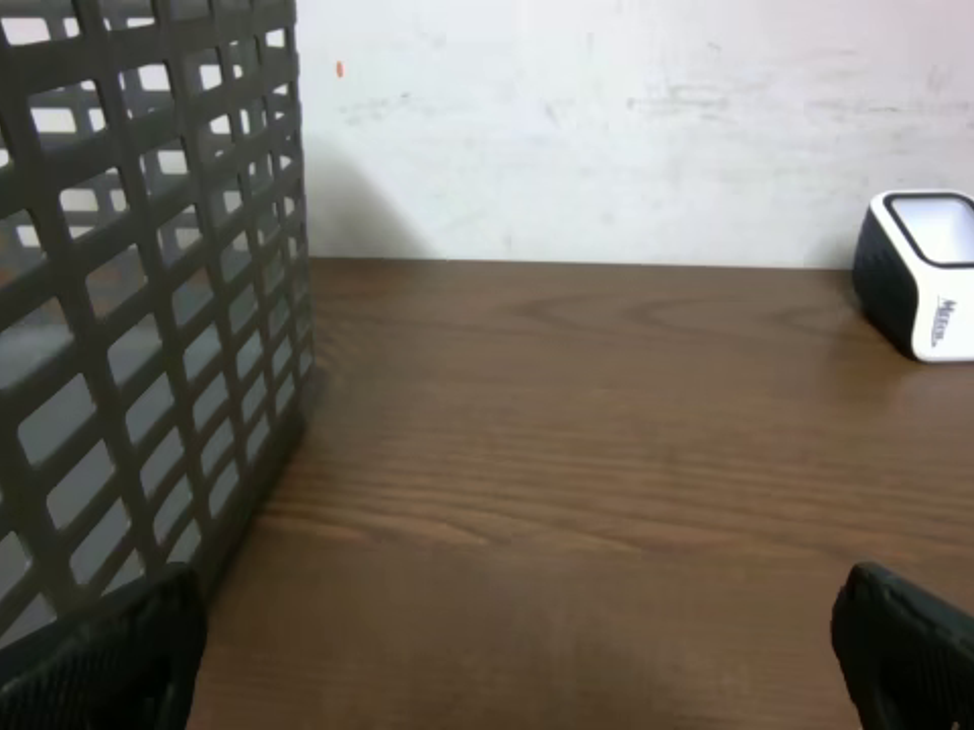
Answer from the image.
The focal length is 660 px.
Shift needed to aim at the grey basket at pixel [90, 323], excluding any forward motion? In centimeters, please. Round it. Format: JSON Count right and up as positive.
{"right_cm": -12, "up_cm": 0}
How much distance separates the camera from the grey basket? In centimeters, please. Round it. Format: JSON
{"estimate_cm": 18}
